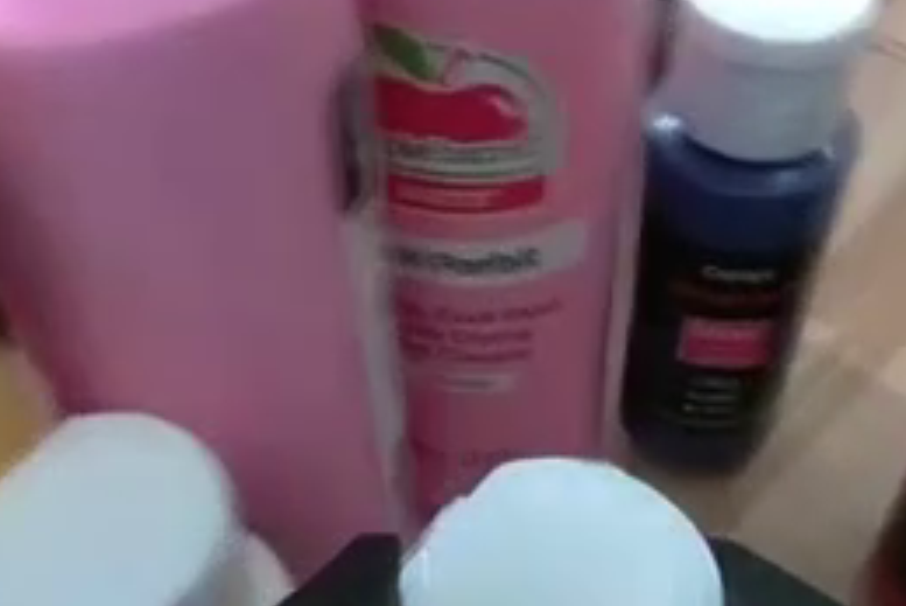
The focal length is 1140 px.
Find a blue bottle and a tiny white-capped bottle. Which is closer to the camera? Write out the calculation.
Blue bottle: pixel (750, 127), depth ≈ 16.5 cm
Tiny white-capped bottle: pixel (113, 576), depth ≈ 10.5 cm
Compare the depths: 10.5 < 16.5
Closer to the camera: tiny white-capped bottle
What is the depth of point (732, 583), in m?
0.09
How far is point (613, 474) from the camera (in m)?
0.10
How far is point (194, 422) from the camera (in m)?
0.14
